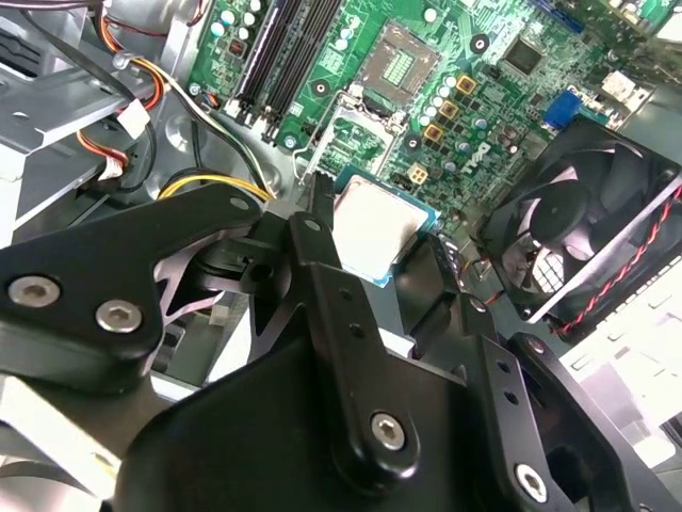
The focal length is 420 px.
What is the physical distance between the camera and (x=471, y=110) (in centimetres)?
28.9

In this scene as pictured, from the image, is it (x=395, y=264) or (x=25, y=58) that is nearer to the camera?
(x=395, y=264)

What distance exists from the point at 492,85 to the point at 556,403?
23.5 centimetres

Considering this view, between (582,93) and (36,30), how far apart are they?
321 mm

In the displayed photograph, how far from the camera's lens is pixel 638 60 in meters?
0.24

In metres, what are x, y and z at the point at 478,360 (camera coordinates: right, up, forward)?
(0.032, -0.024, 0.095)

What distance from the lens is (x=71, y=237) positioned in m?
0.08

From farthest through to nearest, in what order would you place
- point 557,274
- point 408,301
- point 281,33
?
1. point 281,33
2. point 557,274
3. point 408,301

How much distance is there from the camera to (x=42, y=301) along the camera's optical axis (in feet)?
0.20

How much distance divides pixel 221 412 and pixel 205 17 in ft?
0.91

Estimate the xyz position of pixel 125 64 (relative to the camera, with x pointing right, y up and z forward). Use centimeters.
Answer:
(-12.7, 11.1, 24.6)

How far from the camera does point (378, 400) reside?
0.225 ft

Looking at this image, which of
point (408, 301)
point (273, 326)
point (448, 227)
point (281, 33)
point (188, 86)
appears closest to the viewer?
point (273, 326)

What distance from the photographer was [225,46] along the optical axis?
269 millimetres

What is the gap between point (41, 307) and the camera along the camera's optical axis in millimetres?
61

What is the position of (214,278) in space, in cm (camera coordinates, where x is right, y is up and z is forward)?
(-3.1, -0.7, 10.5)

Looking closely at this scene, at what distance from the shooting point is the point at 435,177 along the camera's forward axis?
1.016 ft

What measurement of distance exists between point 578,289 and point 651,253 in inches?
1.28

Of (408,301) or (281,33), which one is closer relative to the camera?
(408,301)

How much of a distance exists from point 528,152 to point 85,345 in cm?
30.9

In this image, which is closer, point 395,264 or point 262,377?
point 262,377

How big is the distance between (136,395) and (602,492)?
0.09m

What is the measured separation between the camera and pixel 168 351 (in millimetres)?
219
